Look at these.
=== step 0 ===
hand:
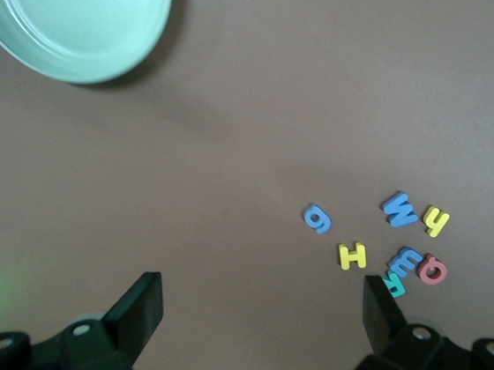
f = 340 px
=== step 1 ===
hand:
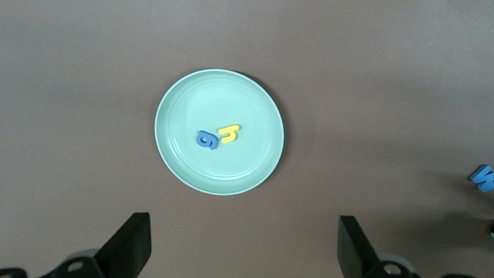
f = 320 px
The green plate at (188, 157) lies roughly three hundred seventy millimetres from the fingertips.
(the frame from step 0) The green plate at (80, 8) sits three hundred forty-three millimetres from the gripper's fingertips.
